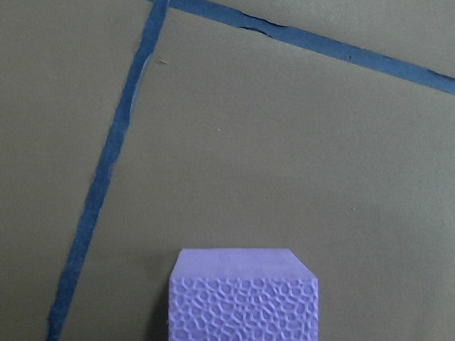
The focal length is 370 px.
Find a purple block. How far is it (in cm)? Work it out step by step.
Location: (242, 301)
Opposite edges: (169, 302), (317, 302)
Size in pixels = 317 - 169 = 148 px
Actual size: about 5.9 cm
Depth = focal length * actual size / size in pixels = 370 * 5.9 / 148 = 14.8 cm
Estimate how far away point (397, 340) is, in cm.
21.1
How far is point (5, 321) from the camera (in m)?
0.206
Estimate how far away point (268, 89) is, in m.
0.216
